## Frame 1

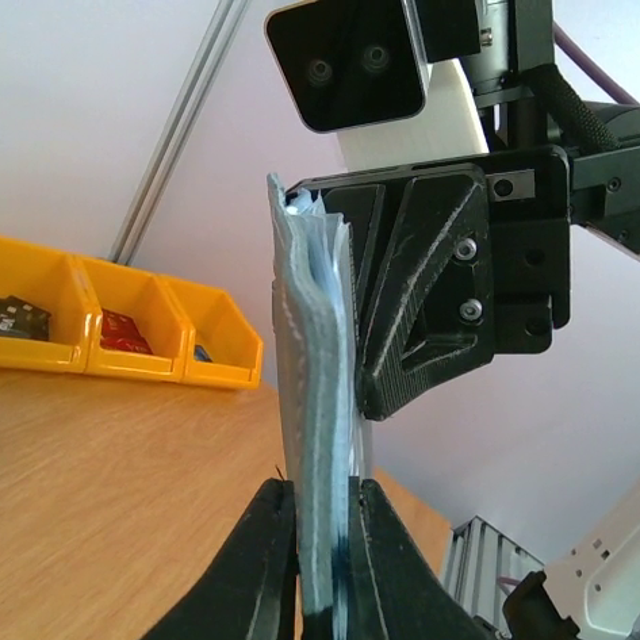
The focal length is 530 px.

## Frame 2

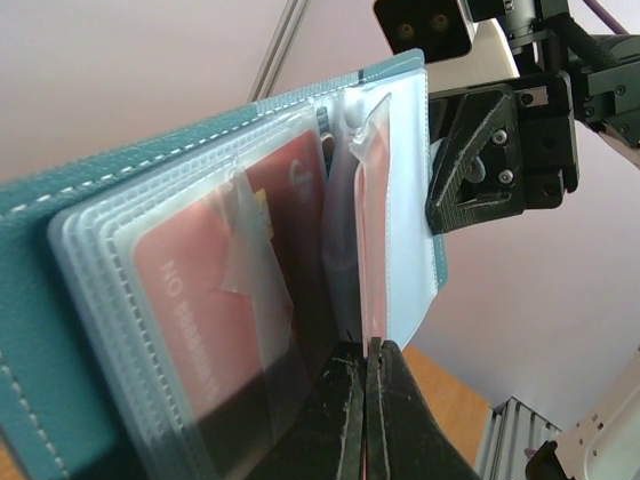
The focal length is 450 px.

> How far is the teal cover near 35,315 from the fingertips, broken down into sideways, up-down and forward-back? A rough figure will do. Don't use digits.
left: two inches, up: one inch, back: one inch
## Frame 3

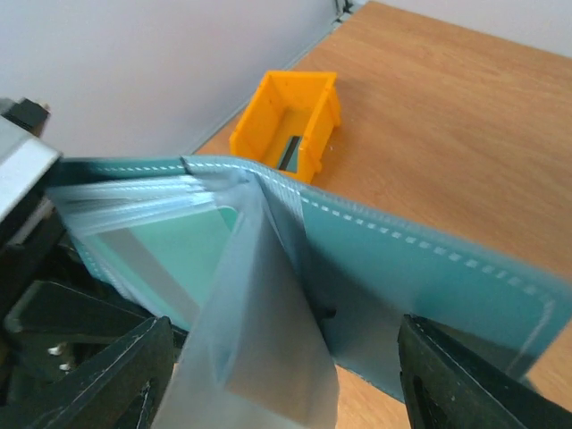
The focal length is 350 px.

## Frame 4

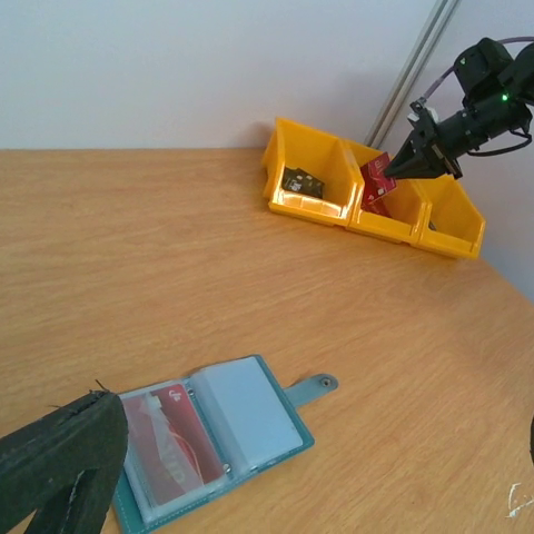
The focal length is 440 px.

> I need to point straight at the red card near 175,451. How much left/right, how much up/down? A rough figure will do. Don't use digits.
left: five inches, down: eight inches
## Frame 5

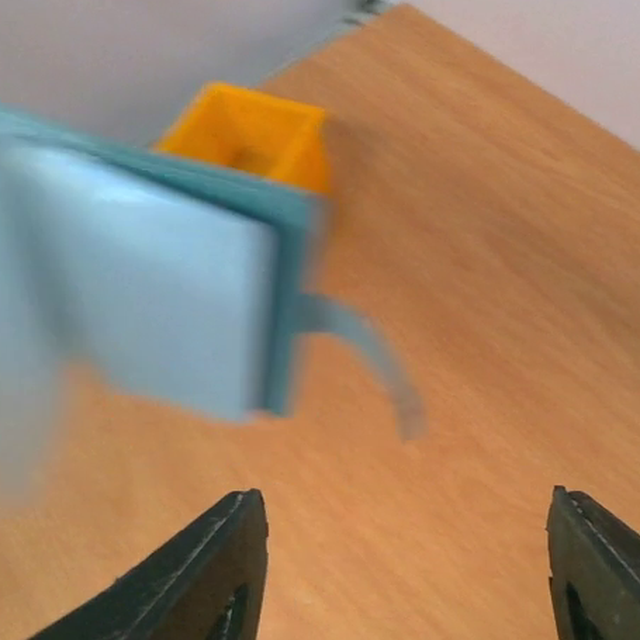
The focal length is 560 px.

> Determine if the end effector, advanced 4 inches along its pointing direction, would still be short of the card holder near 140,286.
no
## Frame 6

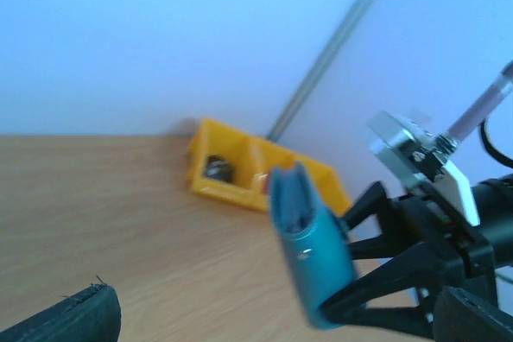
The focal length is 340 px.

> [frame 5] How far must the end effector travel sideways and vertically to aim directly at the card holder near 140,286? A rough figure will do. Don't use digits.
left: three inches, up: zero inches
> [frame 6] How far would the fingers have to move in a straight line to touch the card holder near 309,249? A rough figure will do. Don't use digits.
four inches
